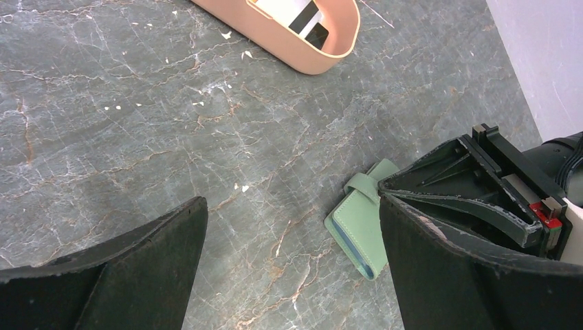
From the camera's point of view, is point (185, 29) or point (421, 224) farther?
point (185, 29)

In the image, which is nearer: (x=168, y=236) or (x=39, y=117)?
(x=168, y=236)

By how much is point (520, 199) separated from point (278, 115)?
201mm

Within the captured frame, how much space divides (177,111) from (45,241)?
0.393ft

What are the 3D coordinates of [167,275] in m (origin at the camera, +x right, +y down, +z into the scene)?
(-0.044, 0.038, 0.102)

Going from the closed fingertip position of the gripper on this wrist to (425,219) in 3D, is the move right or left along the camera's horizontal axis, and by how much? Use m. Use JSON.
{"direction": "right", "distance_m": 0.049}

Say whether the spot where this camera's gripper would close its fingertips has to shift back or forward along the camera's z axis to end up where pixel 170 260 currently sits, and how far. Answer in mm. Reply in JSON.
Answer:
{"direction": "back", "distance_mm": 45}

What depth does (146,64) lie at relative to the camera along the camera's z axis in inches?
9.09

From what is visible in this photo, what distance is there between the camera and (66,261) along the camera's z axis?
0.075m

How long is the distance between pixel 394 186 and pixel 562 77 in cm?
55.8

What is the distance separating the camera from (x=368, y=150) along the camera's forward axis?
13.05 inches

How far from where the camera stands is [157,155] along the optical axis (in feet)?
0.720

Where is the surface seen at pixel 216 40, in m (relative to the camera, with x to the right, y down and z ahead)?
(-0.072, -0.114, 0.268)

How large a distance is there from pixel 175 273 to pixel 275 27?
0.218 meters

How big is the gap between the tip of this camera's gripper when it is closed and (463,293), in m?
0.088

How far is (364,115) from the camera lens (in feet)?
1.117

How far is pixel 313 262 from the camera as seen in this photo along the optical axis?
0.263 meters

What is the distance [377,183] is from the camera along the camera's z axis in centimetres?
29.3

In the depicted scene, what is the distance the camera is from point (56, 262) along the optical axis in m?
0.077

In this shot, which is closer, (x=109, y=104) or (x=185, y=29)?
(x=109, y=104)

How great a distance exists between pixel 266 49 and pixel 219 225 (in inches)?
6.68

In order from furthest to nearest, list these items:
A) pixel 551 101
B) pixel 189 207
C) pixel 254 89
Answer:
pixel 551 101 → pixel 254 89 → pixel 189 207

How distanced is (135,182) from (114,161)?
0.065 ft

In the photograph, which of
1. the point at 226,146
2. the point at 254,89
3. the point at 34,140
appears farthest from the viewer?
the point at 254,89

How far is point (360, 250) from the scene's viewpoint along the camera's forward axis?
270mm

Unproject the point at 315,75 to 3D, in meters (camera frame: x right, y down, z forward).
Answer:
(0.020, -0.097, 0.317)

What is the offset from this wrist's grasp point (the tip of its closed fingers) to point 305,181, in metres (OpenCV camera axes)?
(0.011, -0.004, 0.130)
